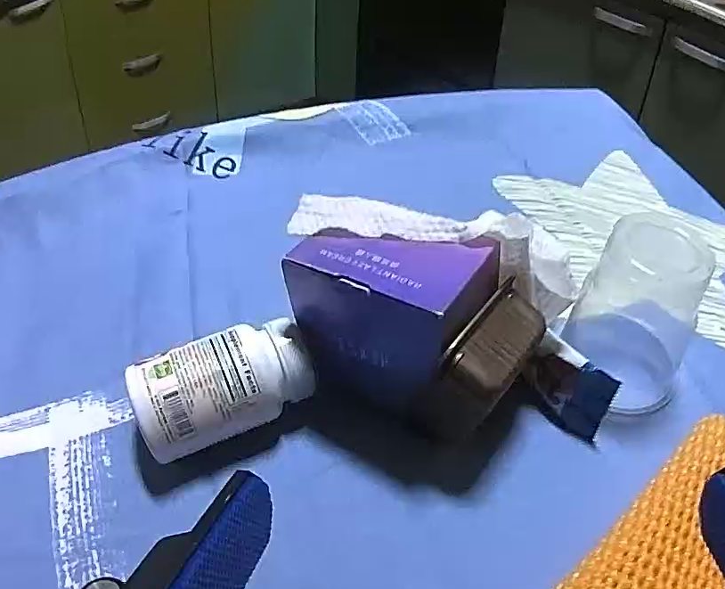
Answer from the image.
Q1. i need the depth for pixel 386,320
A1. Approx. 21.5cm

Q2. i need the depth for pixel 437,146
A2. Approx. 43.7cm

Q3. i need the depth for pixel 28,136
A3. Approx. 143.0cm

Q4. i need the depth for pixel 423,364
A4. Approx. 21.6cm

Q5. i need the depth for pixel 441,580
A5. Approx. 20.0cm

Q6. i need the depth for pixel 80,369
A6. Approx. 28.5cm

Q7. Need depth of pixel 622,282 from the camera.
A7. Approx. 22.5cm

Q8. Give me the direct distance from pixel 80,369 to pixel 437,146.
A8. Approx. 31.5cm

